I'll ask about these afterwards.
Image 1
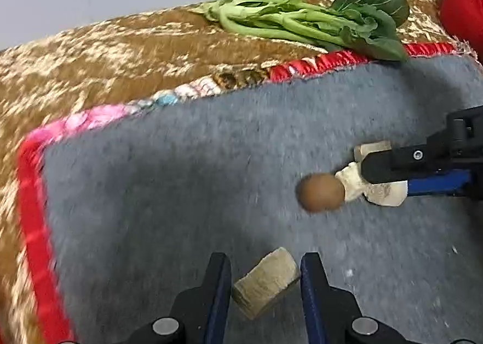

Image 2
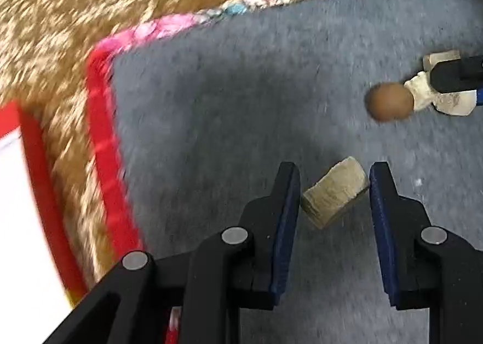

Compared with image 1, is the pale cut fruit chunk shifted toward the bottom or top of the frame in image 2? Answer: top
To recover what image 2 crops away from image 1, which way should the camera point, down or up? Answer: up
